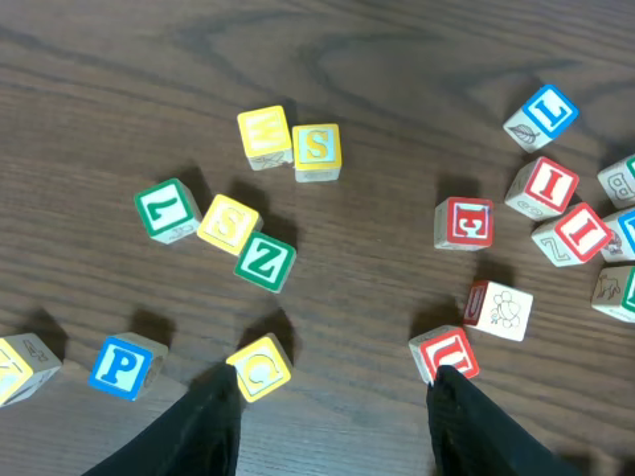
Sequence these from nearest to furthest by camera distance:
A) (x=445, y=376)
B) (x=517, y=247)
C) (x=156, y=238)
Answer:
(x=445, y=376) → (x=156, y=238) → (x=517, y=247)

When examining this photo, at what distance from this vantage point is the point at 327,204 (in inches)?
11.91

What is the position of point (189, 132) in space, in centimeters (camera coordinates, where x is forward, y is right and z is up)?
(30.8, -9.0, 7.5)

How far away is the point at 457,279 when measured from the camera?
0.972ft

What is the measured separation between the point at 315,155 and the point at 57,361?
213mm

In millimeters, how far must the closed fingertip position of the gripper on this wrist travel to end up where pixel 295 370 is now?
199

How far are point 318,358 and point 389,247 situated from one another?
0.09 meters

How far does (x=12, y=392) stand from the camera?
25.3cm

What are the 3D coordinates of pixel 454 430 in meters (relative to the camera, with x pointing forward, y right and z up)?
(0.076, 0.025, -0.035)

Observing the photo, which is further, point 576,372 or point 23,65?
point 23,65

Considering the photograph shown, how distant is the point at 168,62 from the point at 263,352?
219 mm

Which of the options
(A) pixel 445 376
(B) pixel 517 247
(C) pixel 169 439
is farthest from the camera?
(B) pixel 517 247

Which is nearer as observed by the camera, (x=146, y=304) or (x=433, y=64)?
(x=146, y=304)

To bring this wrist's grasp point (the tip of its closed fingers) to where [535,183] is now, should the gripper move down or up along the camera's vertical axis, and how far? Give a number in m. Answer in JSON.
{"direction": "up", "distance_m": 0.070}

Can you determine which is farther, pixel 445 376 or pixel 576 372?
pixel 576 372

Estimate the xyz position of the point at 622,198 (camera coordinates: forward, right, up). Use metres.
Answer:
(0.295, 0.216, 0.028)

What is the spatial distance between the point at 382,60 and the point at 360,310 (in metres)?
0.18

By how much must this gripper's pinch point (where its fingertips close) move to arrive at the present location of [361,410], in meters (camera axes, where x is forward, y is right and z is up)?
(0.188, 0.027, -0.080)

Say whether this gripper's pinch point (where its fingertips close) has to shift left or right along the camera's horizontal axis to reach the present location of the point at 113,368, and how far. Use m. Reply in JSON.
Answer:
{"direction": "left", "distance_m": 0.122}

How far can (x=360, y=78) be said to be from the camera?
31.6 centimetres

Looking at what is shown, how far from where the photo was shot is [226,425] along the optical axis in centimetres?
8.5

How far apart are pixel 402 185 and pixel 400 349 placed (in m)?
0.11

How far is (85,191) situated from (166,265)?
0.08 m

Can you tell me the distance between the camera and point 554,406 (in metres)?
0.28

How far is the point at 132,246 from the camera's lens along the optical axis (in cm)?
29.6

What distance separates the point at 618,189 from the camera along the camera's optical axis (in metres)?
0.29

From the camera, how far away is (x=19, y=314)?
289 mm
